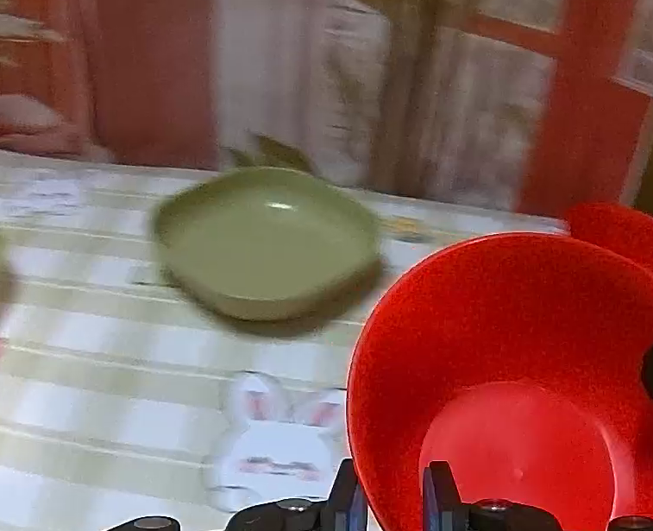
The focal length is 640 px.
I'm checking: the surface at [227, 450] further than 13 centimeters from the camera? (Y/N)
Y
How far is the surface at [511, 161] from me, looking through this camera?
57.9 centimeters
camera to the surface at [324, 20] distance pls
51.4 centimeters
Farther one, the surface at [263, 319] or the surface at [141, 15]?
The surface at [141, 15]
